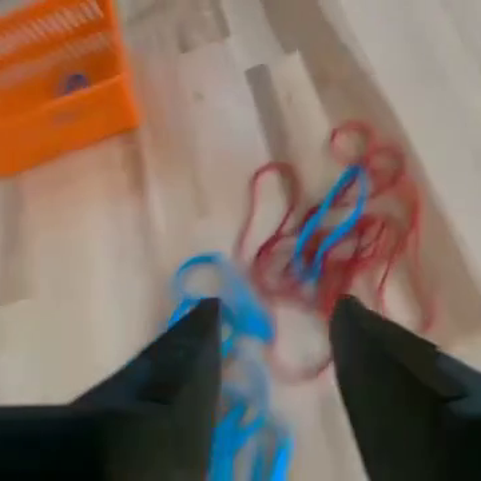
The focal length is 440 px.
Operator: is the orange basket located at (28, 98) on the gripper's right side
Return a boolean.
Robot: False
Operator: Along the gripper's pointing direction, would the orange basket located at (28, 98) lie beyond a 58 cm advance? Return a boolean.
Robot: False
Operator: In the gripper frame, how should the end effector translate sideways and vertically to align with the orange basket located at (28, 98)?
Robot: Left by 19.1 cm, up by 4.1 cm
